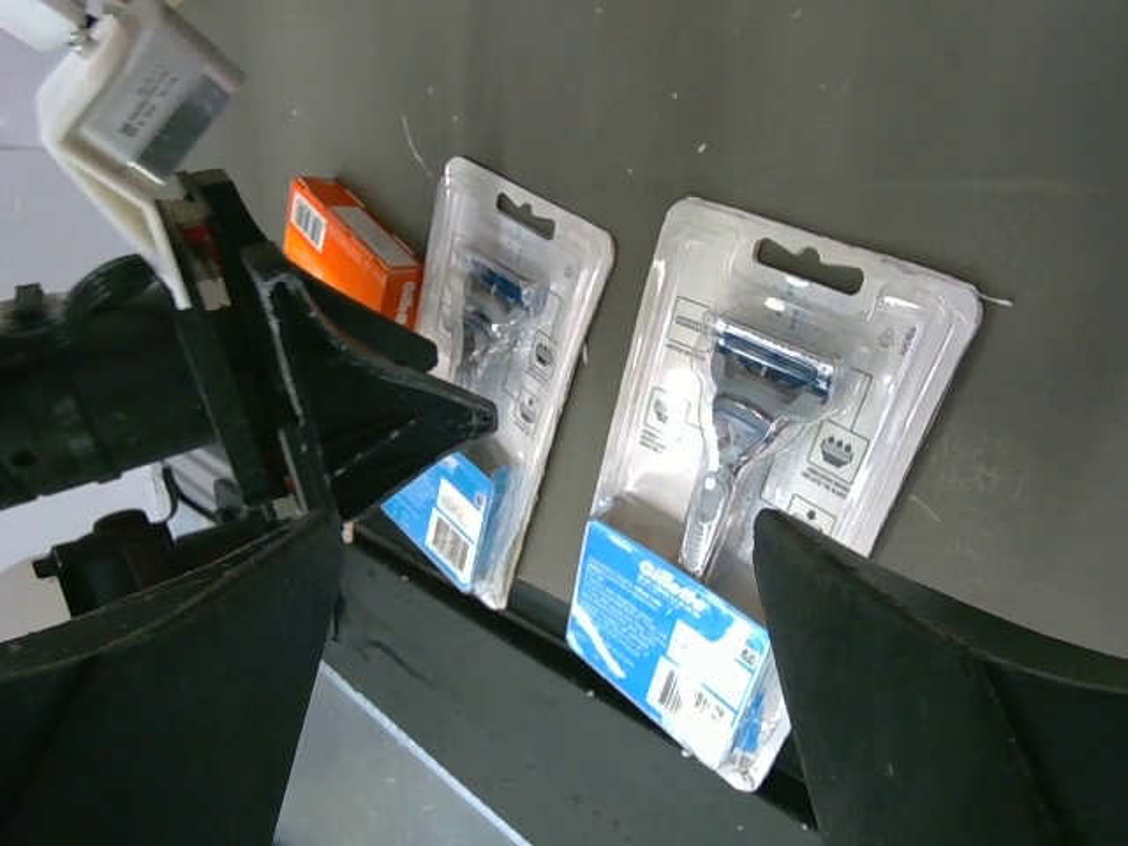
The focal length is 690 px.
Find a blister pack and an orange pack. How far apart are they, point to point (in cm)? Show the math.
Blister pack: pixel (797, 353), depth ~ 20.9 cm
Orange pack: pixel (335, 238), depth ~ 34.7 cm
Gap across the image ~ 20.0 cm
Depth gap = 34.7 - 20.9 = 13.8 cm
Distance = sqrt(gap across the image**2 + depth gap**2) = sqrt(20.0**2 + 13.8**2) = 24.3 cm
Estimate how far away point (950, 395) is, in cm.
18.9
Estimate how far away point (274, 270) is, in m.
0.191
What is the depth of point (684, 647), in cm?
25.1
